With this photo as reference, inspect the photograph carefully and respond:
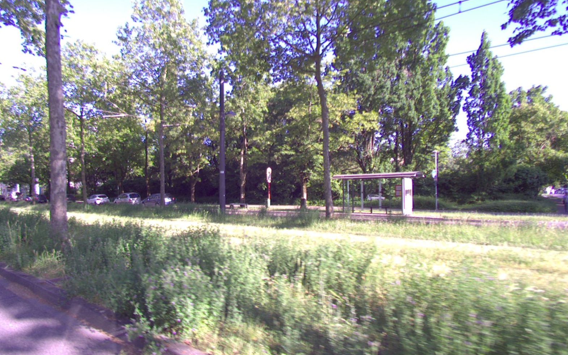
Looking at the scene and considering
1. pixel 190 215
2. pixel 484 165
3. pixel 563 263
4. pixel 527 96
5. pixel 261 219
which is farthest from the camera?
pixel 527 96

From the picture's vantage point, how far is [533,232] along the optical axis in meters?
10.4

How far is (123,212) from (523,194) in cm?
3271

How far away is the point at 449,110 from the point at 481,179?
20.9 feet

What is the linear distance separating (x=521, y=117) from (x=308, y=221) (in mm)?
32308

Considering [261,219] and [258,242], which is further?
[261,219]

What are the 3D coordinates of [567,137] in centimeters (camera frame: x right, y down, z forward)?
(2987, -409, 4037)

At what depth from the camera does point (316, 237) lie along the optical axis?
10.1m

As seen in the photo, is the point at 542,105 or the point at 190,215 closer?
the point at 190,215

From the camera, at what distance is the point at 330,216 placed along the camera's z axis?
53.5 feet

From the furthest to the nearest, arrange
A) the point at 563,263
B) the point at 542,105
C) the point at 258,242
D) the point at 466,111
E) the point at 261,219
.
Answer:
the point at 542,105 → the point at 466,111 → the point at 261,219 → the point at 258,242 → the point at 563,263

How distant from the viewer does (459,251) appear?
797 cm

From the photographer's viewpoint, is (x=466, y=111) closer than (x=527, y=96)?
Yes

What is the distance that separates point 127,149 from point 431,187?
35.7 m

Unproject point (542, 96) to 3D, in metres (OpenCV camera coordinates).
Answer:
(29.94, -9.14, 44.30)

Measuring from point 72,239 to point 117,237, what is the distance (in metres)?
0.93

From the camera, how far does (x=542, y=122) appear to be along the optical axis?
116 feet

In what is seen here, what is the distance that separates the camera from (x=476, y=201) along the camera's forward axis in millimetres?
32420

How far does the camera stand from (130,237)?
27.0ft

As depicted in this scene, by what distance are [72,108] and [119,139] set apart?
11.2 meters

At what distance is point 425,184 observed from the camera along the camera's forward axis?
112 ft

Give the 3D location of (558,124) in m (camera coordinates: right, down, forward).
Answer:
(25.61, -4.81, 35.82)

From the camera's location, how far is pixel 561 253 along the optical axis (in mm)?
7251
